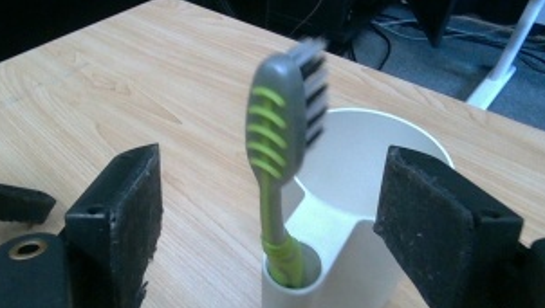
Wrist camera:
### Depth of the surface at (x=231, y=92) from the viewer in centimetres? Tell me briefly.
38.8 cm, roughly.

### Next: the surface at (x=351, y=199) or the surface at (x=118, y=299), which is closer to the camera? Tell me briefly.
That would be the surface at (x=118, y=299).

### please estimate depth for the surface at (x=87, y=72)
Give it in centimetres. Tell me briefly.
40.1 cm or so.

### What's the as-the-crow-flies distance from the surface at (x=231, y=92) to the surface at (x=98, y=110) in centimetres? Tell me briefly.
Approximately 12.9 cm.

